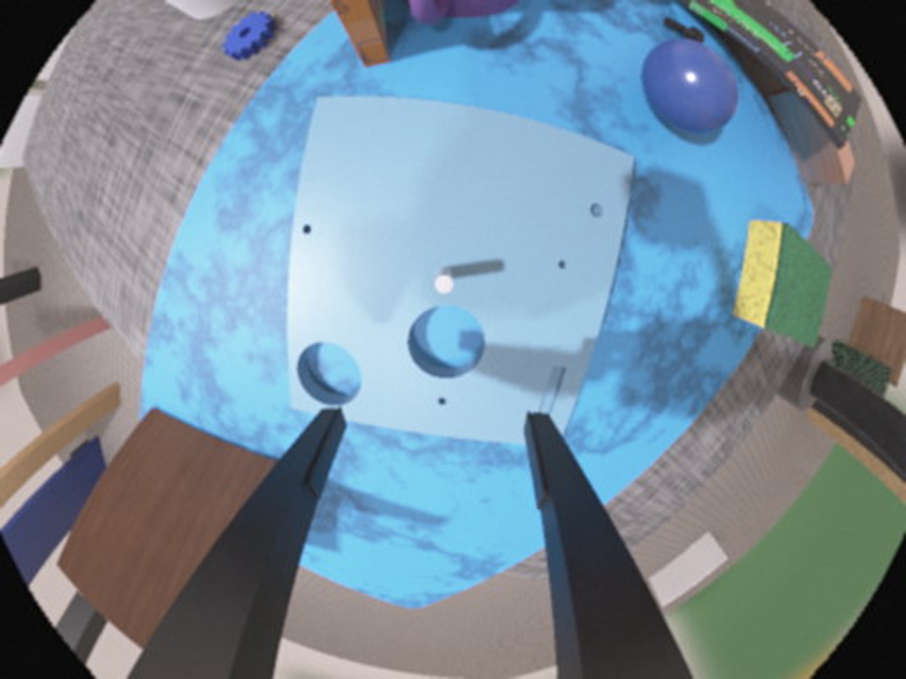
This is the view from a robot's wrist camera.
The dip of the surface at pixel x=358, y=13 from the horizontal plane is 90°.
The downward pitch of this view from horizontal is 71°.
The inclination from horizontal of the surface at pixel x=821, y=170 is 90°.
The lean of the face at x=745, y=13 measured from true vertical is 65°.
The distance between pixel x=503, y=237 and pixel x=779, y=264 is 7.4 inches.
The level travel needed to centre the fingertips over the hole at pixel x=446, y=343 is 0.3 inches.
